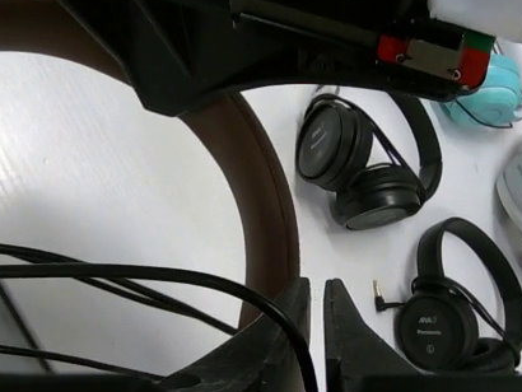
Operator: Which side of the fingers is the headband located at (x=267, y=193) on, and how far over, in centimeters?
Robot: Left by 1.7 cm
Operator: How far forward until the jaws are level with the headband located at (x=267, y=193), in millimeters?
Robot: 34 mm
